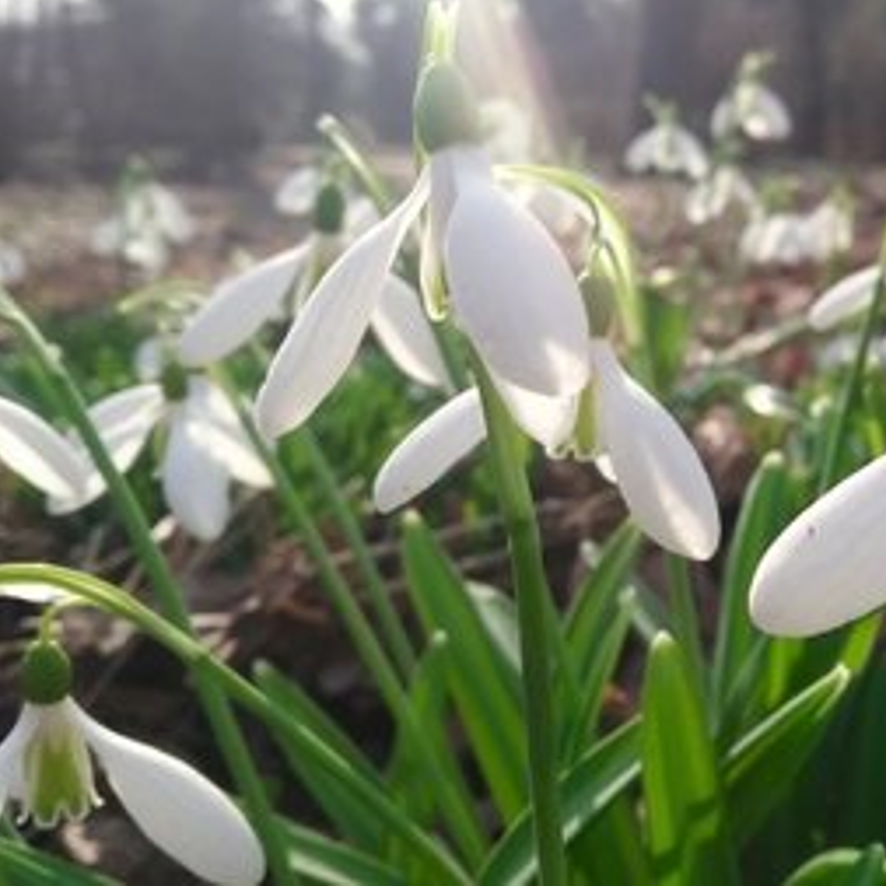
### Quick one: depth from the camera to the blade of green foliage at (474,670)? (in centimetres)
It's 28.1 cm away.

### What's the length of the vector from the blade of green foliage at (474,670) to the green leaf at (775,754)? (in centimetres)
Approximately 4.2 cm.

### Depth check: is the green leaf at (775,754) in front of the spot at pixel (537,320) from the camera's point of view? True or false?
false

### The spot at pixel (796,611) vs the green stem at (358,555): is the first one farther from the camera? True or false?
false

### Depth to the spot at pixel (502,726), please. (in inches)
Estimated at 10.9 in.

